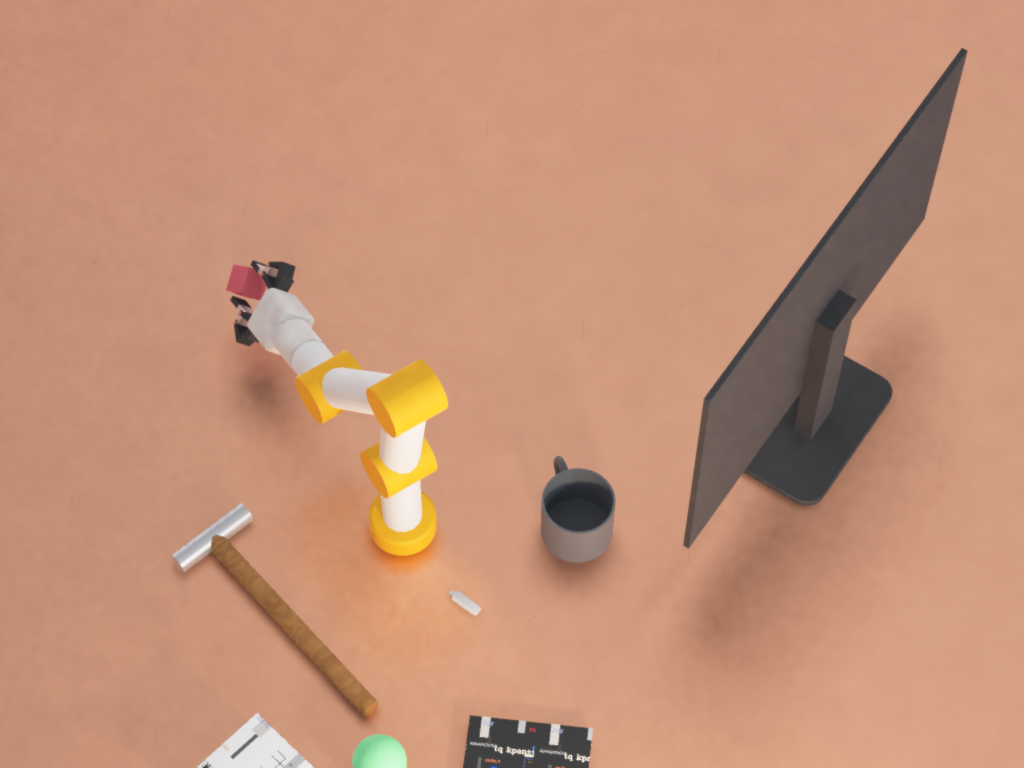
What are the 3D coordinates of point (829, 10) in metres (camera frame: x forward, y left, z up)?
(3.659, -0.453, 0.532)

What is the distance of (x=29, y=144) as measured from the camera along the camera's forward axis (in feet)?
11.594

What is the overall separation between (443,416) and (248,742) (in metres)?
0.531

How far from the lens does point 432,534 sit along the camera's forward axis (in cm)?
321.6

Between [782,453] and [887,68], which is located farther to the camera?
[887,68]

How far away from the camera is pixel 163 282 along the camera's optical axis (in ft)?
11.227

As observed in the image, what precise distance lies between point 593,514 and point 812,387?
1.049 ft

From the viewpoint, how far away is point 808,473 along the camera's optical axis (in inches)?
128.76

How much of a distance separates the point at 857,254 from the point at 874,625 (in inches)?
18.26

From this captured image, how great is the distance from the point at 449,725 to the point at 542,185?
2.627ft

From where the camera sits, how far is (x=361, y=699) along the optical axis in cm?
309.4

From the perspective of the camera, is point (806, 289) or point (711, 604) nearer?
point (806, 289)

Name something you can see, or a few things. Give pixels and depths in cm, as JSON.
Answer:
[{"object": "plug", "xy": [465, 602], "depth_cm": 317.9}, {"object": "block", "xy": [246, 282], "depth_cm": 329.0}]

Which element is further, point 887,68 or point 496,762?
point 887,68

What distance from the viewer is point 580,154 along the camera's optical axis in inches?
138.99

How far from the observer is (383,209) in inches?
137.12

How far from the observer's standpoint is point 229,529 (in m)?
3.212

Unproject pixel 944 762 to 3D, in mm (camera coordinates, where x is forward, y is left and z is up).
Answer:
(3084, -520, -455)
